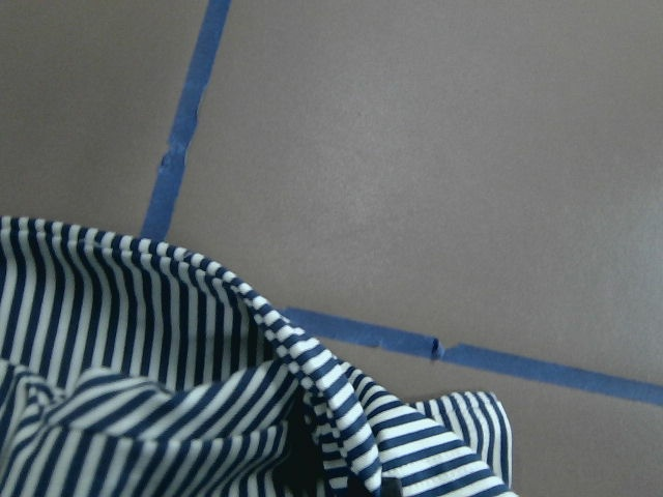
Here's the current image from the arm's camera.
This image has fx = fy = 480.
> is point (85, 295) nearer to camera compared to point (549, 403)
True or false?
True.
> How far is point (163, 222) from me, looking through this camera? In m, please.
0.191 m.
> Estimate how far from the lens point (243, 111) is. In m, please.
0.219 m.
